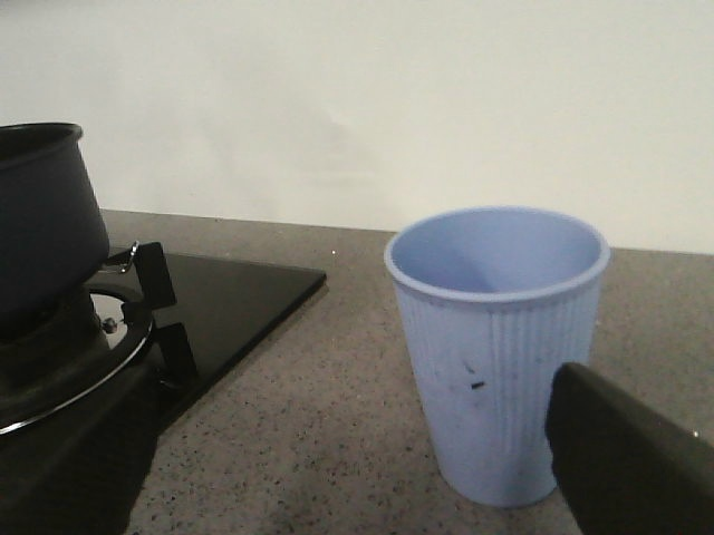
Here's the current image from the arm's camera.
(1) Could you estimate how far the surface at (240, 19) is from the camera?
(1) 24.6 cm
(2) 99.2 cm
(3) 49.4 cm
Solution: 3
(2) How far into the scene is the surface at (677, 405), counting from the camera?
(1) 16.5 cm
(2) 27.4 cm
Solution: 2
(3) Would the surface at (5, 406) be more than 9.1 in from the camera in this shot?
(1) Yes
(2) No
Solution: 1
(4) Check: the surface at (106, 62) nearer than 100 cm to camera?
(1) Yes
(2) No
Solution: 1
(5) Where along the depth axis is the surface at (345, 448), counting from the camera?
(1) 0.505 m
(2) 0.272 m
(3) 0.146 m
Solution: 2
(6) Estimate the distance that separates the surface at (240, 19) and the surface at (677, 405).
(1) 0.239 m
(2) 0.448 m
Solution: 2
